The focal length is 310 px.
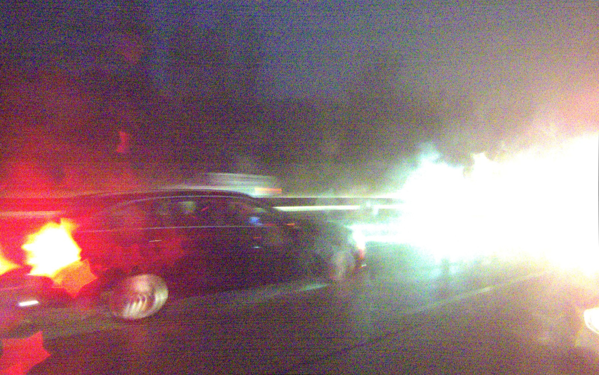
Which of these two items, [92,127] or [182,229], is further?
[92,127]

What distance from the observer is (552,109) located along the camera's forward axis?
2088cm

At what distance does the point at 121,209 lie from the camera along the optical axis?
365 centimetres

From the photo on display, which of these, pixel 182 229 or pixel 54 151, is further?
pixel 54 151

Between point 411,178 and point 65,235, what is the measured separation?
3913 centimetres

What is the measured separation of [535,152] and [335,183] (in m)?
16.9

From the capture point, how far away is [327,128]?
33709mm

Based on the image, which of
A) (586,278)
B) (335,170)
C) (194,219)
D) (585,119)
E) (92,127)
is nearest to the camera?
(194,219)

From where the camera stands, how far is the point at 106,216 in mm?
3462

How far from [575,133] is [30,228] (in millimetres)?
27317

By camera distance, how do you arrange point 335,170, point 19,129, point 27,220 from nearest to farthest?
point 27,220, point 19,129, point 335,170

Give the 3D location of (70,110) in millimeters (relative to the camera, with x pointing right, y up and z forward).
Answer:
(-19030, 6217, 25242)

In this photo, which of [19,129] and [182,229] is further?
[19,129]

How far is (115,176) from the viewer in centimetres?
2137

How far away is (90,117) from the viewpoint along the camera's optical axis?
26244 mm

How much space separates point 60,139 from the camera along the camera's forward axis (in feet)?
70.1

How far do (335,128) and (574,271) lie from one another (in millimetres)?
31452

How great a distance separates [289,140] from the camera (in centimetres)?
2982

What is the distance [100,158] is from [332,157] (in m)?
20.2

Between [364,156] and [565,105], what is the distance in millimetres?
18426

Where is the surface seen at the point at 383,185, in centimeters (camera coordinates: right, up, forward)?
(907, 44, 3399)

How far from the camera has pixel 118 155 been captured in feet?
81.6

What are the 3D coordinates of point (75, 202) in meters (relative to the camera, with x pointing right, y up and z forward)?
(-2.44, -0.13, 3.32)
